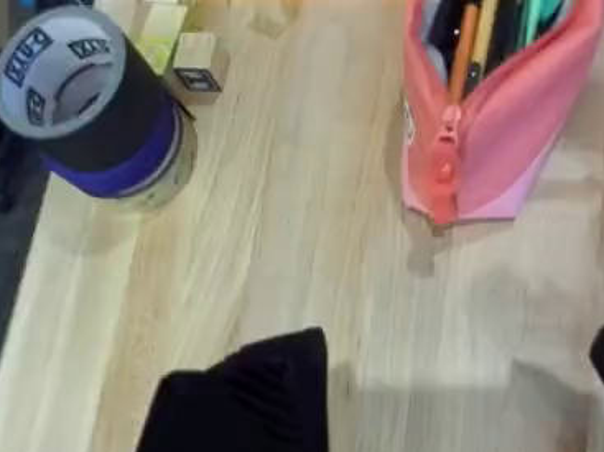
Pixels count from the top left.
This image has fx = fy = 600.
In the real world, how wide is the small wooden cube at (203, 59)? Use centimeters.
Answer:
Around 4.0 centimeters
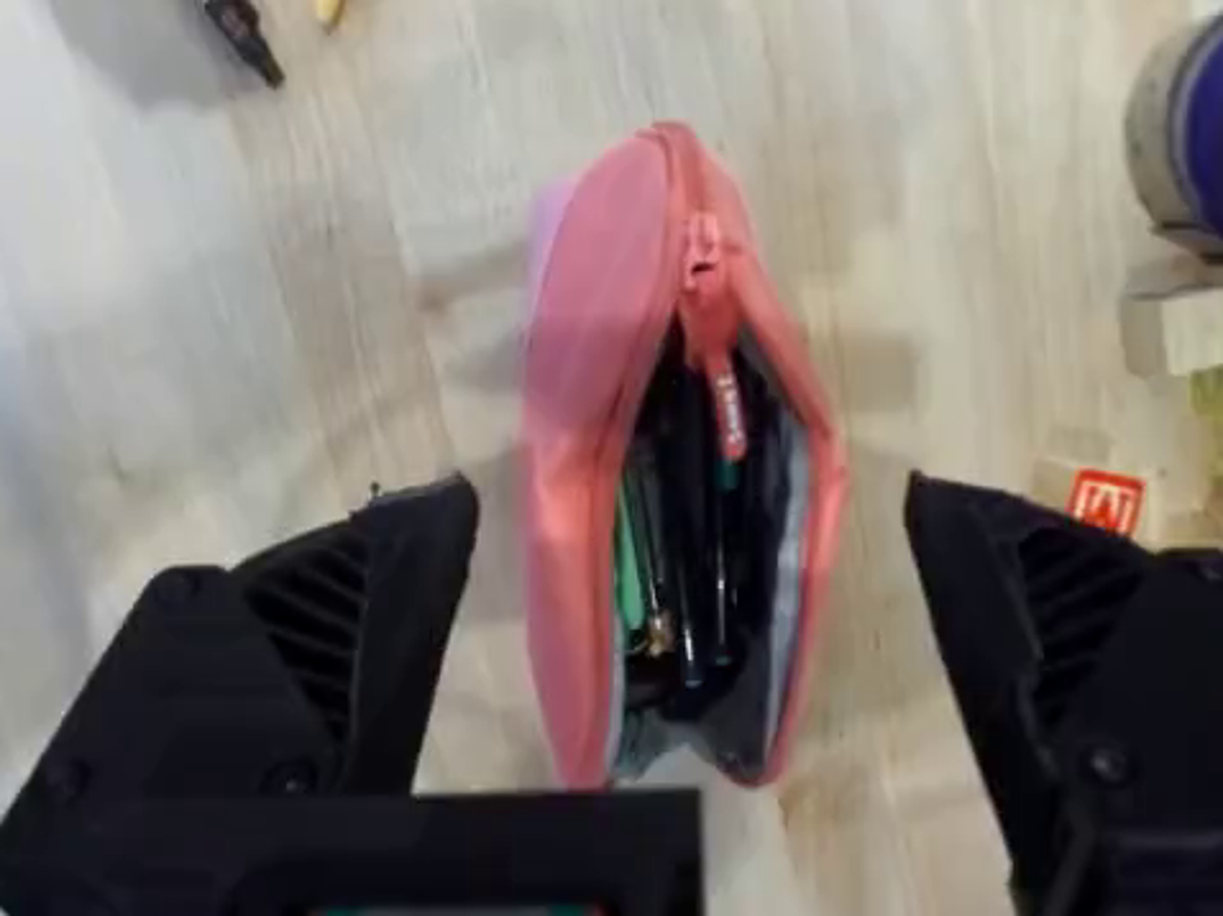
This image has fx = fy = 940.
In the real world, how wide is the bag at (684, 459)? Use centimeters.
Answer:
Around 10.6 centimeters
